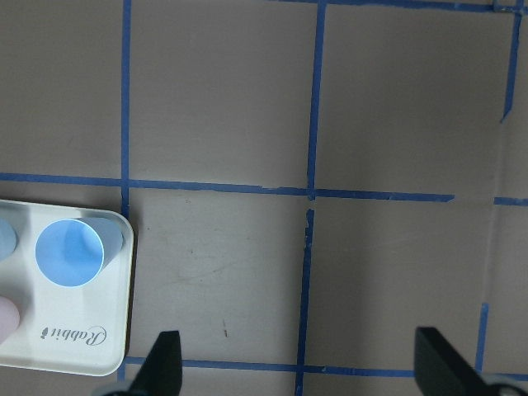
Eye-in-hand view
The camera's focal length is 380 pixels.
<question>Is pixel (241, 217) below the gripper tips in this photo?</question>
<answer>no</answer>
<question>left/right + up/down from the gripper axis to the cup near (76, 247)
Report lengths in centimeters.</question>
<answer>left 25.3 centimeters and down 3.9 centimeters</answer>
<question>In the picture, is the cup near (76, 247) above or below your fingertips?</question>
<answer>above</answer>
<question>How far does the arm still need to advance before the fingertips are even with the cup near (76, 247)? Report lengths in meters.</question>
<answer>about 0.314 meters</answer>
